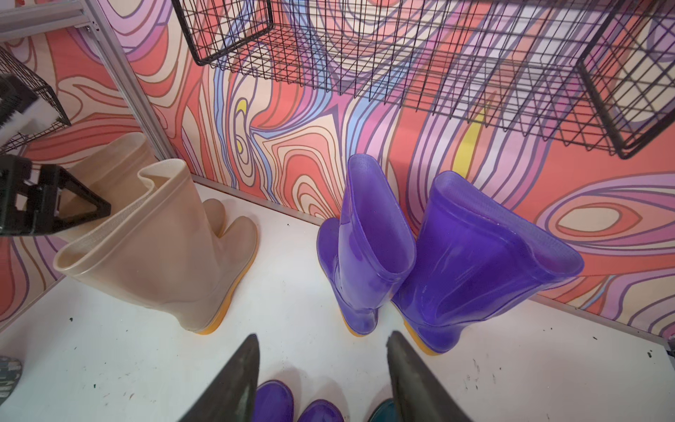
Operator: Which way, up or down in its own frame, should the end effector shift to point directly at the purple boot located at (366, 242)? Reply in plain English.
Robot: In the gripper's own frame, the vertical direction toward the purple boot located at (366, 242) is down.
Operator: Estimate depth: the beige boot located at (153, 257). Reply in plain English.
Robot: Seen from the camera, the beige boot located at (153, 257) lies at a depth of 28.3 centimeters.
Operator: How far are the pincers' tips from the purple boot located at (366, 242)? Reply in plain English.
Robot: The gap between the jaw tips and the purple boot located at (366, 242) is about 13.9 centimeters.
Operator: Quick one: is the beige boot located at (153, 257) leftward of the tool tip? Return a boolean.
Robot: true
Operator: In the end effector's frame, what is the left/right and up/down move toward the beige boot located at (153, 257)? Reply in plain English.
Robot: The in-plane displacement from the gripper axis to the beige boot located at (153, 257) amounts to 20.9 centimeters to the left and 8.5 centimeters down.
